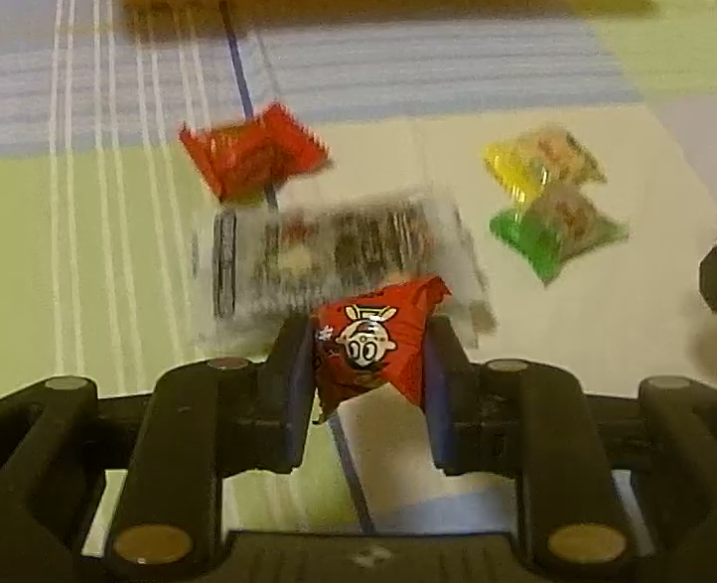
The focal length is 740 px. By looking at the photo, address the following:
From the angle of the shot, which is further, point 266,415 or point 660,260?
point 660,260

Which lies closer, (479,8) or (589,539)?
(589,539)

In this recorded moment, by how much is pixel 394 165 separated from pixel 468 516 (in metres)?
0.13

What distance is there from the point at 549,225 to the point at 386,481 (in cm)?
10.1

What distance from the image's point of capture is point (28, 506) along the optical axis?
0.229 feet

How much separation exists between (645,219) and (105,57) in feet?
0.74

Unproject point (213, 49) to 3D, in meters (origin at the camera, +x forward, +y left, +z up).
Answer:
(0.296, 0.062, 0.101)

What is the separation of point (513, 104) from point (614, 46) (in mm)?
78

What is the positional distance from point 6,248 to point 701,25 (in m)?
0.35

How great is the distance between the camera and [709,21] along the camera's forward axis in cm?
35.8

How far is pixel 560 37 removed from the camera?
32.8cm

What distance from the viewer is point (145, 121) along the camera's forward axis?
10.48 inches

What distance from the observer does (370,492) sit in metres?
0.20

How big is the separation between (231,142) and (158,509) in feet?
0.62

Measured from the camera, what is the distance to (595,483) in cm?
7.5

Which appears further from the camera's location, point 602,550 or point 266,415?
point 266,415

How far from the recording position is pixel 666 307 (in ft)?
0.80

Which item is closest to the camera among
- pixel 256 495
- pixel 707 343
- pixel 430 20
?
pixel 256 495

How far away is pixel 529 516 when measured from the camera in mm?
71

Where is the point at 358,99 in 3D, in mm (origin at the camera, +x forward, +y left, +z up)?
(286, 0, 75)

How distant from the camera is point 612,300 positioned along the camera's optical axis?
0.24 metres

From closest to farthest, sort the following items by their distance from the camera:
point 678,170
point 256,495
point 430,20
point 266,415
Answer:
point 266,415, point 256,495, point 678,170, point 430,20

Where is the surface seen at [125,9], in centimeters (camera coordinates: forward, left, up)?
(30.3, 10.6, 12.3)
